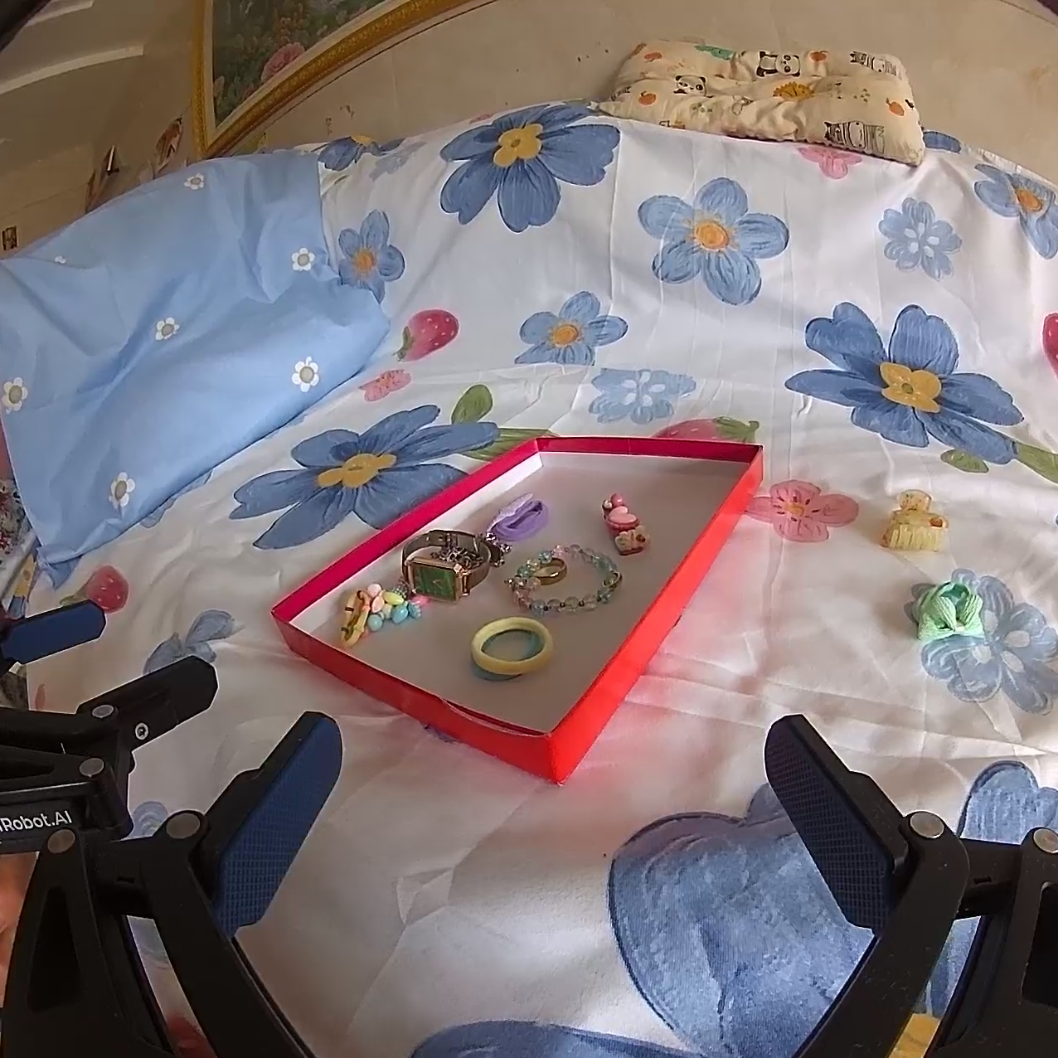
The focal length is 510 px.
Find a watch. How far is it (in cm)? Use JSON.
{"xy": [444, 566], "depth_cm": 29.2}
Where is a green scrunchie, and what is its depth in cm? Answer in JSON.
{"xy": [951, 608], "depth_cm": 19.7}
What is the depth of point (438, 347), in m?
0.705
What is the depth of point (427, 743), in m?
0.200
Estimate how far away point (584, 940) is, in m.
0.113
